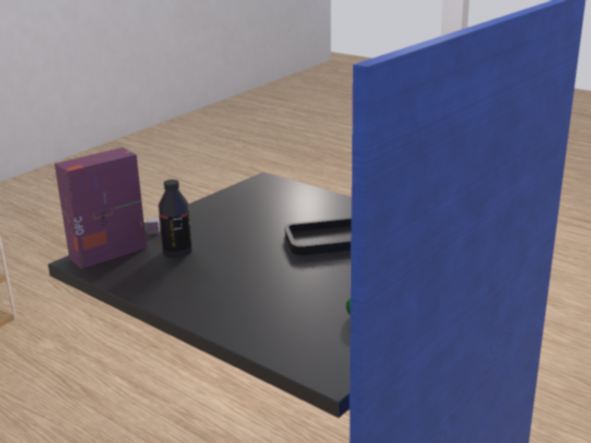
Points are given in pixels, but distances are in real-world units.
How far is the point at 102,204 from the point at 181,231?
0.521 feet

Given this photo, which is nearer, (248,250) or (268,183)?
(248,250)

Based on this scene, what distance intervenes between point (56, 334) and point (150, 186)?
55.84 inches

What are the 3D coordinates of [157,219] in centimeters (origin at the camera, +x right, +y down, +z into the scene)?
(-29.4, -0.5, 166.2)

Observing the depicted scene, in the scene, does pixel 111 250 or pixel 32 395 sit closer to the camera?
pixel 111 250

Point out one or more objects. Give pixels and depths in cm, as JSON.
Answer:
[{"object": "bottle", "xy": [174, 221], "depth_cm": 152.4}]

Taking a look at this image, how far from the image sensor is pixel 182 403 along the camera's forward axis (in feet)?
7.90

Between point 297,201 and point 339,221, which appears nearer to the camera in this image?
point 339,221

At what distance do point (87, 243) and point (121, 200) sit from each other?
105 mm

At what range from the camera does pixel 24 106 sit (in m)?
4.21

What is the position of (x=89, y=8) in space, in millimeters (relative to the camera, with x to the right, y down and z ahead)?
(-1170, -1206, 4428)

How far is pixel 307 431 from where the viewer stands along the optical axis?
227.8 cm

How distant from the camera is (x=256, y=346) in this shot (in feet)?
4.14

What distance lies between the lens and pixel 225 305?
1382 millimetres

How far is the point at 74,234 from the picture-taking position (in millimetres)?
1500

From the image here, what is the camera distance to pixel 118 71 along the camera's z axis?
4.71m

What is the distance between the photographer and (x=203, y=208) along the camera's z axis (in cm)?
178.5

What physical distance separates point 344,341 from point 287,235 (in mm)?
381
